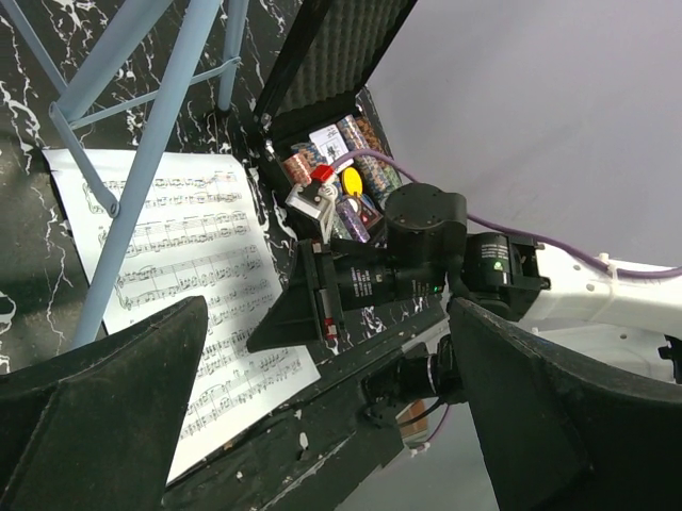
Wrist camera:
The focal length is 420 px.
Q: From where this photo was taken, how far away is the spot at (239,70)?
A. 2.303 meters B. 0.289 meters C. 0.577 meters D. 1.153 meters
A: C. 0.577 meters
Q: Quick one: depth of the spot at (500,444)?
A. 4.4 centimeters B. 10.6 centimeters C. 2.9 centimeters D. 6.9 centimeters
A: B. 10.6 centimeters
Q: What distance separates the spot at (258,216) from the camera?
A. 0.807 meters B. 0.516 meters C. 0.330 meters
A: B. 0.516 meters
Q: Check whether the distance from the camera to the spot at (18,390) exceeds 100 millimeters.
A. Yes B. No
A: B. No
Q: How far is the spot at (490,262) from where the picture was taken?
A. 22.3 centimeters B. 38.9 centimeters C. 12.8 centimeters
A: B. 38.9 centimeters
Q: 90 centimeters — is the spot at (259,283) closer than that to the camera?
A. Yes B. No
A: A. Yes
